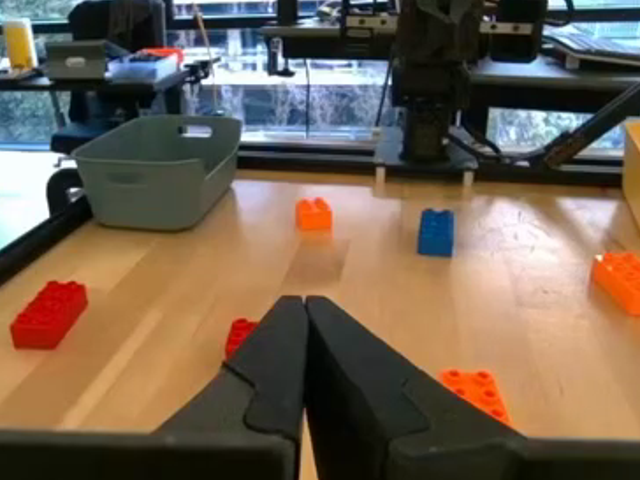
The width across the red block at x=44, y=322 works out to 3 centimeters.
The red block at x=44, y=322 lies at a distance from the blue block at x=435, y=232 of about 35 centimeters.
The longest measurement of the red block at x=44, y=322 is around 7 centimeters.
